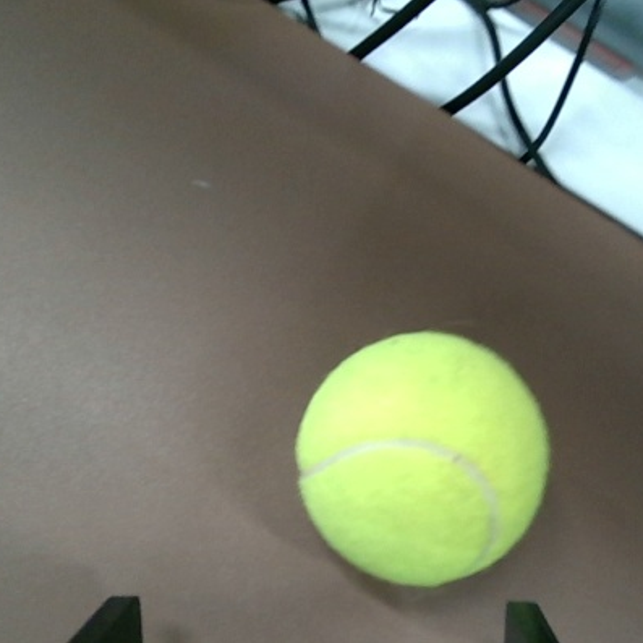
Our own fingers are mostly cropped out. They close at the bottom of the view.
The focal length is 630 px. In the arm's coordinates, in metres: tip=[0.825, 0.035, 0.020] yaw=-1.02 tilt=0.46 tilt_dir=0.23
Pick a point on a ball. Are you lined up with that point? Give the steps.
Ball: pixel (423, 459)
Where the gripper would land: (323, 614)
Gap right in the picture ≈ 0.018 m
Gap up in the picture ≈ 0.035 m
Picture right, in the arm's axes = (cos(yaw), sin(yaw)) = (cos(-1.02), sin(-1.02)) = (0.523, -0.852)
Picture up, in the arm's axes = (-sin(yaw), cos(yaw)) = (0.852, 0.523)
Move = gap right × picture right + gap up × picture up = 0.018 × (0.523, -0.852) + 0.035 × (0.852, 0.523) = (0.039, 0.003) m
New position = tip + move = (0.825, 0.035) + (0.039, 0.003) = (0.864, 0.038) m
Length of the move = √(0.039² + 0.003²) = 0.039 m
Lined up (within 0.02 m)? 0.039 ≥ 0.02, so no
